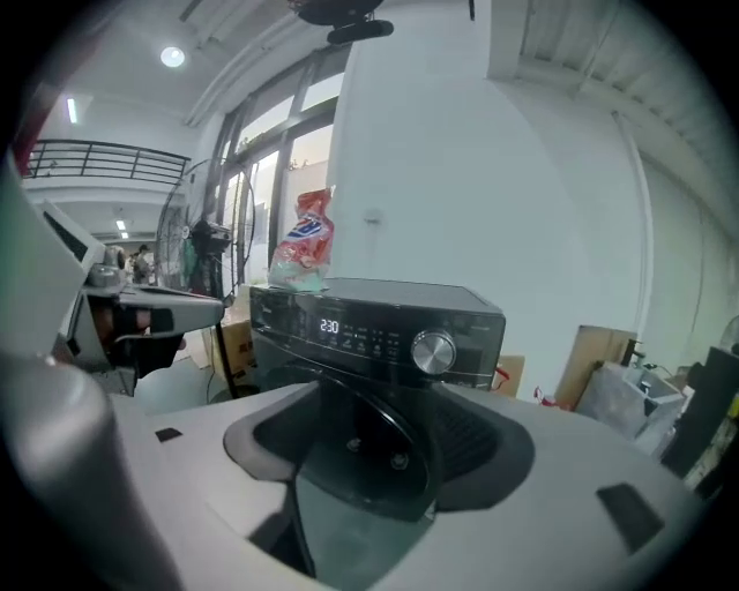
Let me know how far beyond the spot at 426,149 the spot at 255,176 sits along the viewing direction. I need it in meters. 1.10 meters
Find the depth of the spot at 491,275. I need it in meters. 0.88 meters
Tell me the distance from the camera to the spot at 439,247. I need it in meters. 0.97 meters
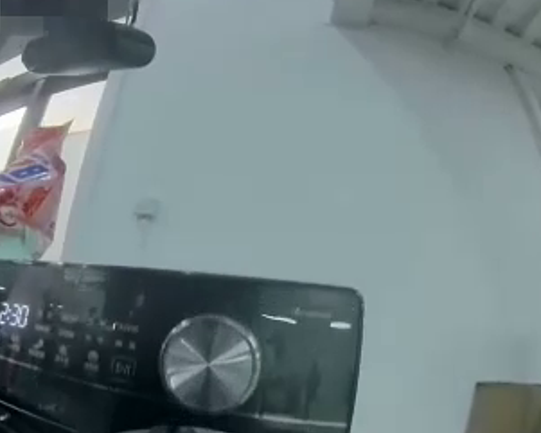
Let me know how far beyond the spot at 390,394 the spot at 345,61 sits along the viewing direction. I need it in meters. 0.53 meters
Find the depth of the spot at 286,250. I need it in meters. 1.03 meters
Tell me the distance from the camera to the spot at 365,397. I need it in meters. 0.85 meters
